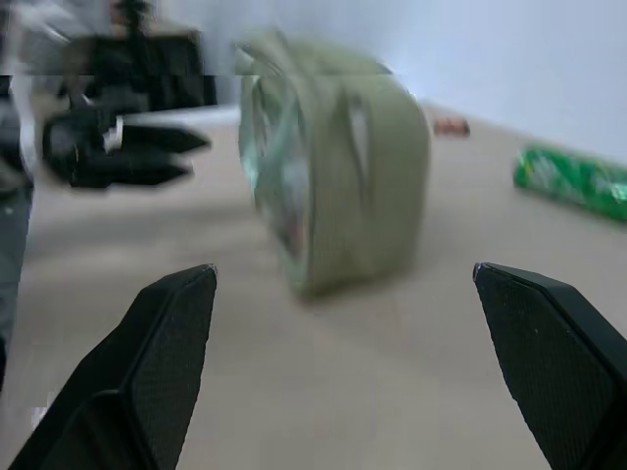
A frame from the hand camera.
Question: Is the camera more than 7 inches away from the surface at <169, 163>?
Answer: yes

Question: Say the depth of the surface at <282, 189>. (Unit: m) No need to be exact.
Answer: It's roughly 0.28 metres from the lens.

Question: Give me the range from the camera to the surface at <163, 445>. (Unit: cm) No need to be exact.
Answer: Close to 7 centimetres.

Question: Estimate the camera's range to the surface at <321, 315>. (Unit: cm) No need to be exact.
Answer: Estimated at 27 centimetres.

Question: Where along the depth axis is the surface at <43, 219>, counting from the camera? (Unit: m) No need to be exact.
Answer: Roughly 0.37 metres.

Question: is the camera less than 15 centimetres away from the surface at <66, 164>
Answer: no

